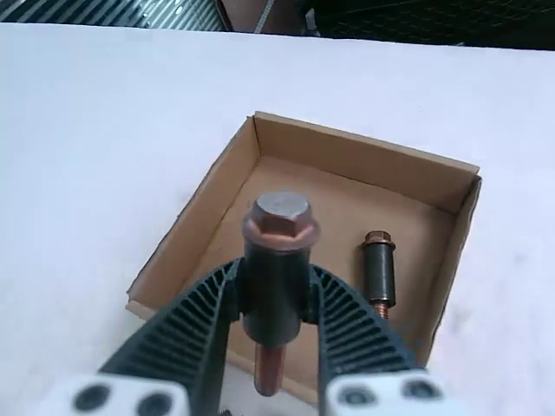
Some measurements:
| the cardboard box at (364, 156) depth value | 0.263 meters |
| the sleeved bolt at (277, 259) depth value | 0.106 meters |
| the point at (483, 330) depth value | 0.219 meters |
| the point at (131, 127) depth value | 0.355 meters |
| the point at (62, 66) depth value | 0.426 meters |
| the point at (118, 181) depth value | 0.322 meters |
